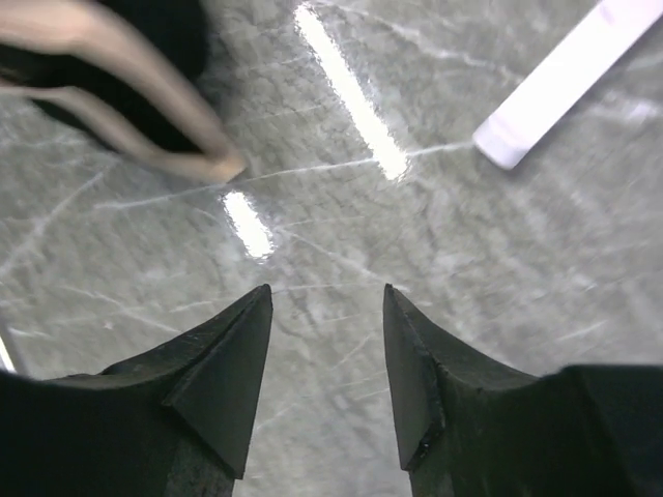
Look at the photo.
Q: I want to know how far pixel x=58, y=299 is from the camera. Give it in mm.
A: Approximately 287 mm.
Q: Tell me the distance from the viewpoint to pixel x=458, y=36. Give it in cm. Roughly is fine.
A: Depth: 25 cm.
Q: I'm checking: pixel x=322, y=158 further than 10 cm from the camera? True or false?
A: true
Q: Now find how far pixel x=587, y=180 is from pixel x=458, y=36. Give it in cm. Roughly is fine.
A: About 12 cm.
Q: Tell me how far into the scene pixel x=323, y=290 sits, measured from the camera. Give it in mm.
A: Somewhere near 258 mm.
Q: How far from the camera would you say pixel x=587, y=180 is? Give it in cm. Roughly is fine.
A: Depth: 24 cm.
